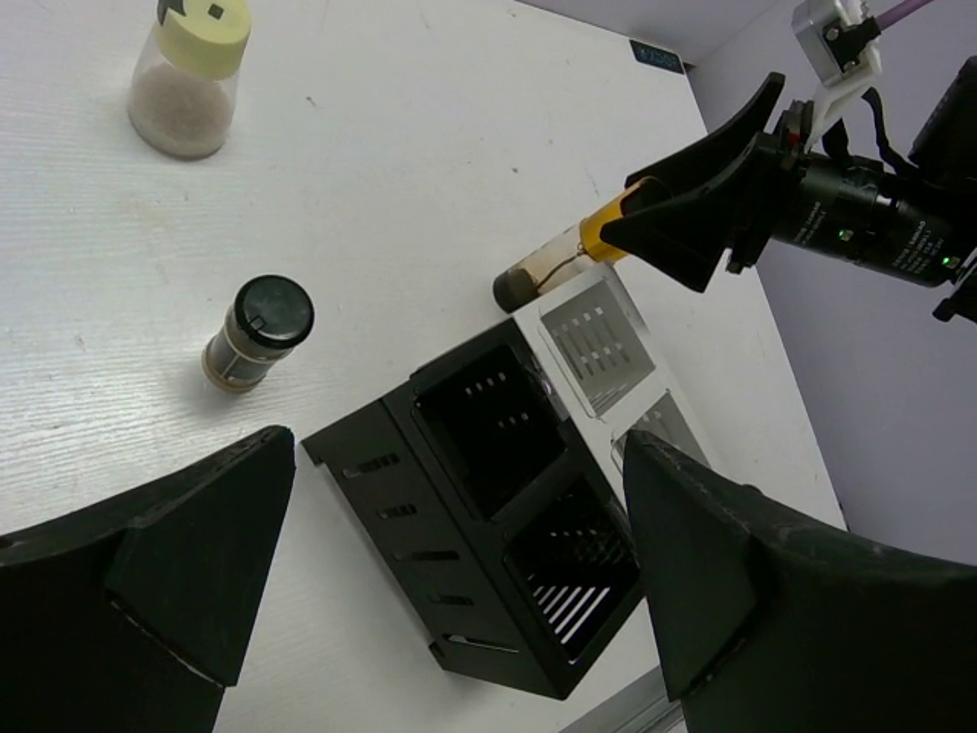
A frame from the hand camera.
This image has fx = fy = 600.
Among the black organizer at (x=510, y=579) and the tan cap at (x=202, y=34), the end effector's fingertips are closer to the black organizer.
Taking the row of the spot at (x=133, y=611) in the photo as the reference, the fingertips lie above it.
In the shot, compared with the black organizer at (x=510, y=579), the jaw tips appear higher.
